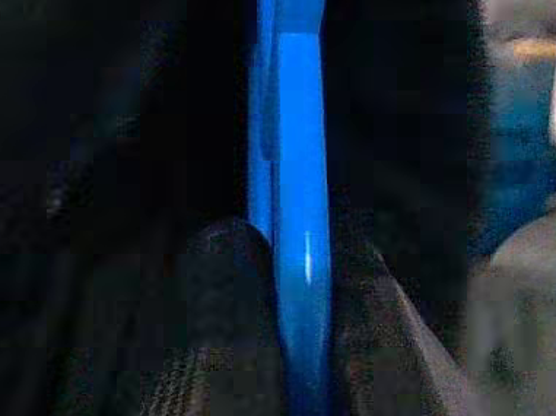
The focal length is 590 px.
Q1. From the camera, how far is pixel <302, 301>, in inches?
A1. 2.7 in

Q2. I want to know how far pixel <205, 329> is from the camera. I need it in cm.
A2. 6.3 cm

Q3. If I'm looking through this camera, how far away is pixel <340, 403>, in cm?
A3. 6.1 cm

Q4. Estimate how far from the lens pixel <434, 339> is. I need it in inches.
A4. 2.6 in

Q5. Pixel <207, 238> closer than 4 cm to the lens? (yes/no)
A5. no

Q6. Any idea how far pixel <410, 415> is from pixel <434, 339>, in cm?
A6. 1.1 cm

